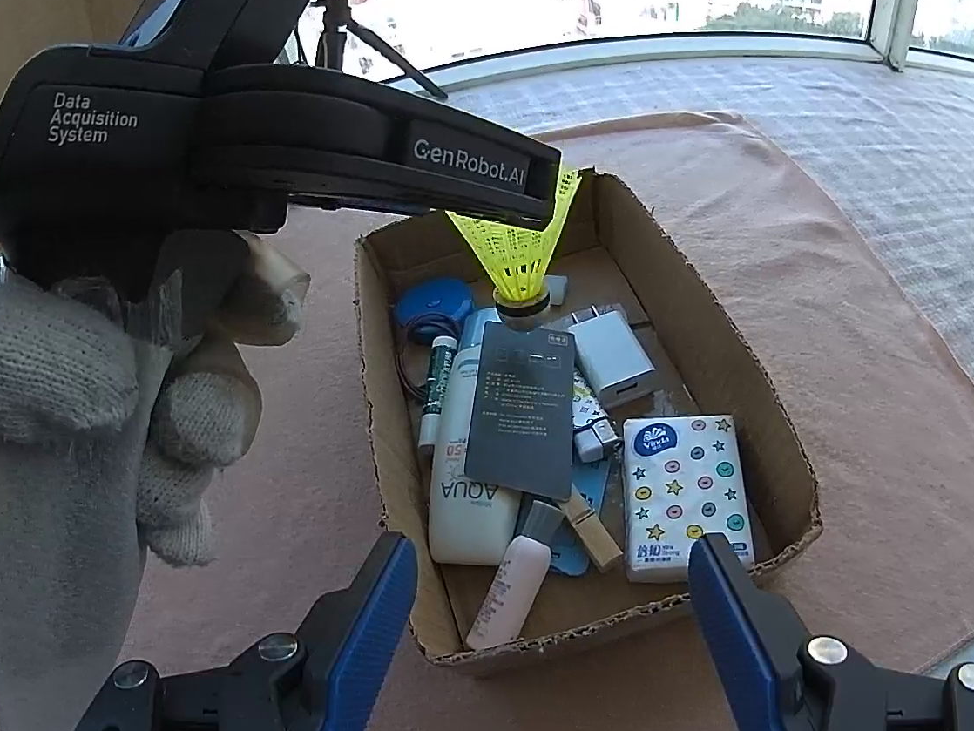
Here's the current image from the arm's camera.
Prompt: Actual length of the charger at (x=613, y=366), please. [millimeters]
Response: 51 millimeters

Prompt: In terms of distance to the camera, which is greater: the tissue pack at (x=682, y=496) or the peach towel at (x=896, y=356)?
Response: the peach towel

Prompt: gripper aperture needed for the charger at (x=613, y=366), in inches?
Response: 1.4 inches

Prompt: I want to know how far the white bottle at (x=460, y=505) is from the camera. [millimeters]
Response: 239 millimeters

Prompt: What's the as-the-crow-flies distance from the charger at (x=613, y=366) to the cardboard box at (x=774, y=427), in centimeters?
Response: 9.3 centimeters

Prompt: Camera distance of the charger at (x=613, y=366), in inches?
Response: 11.0 inches

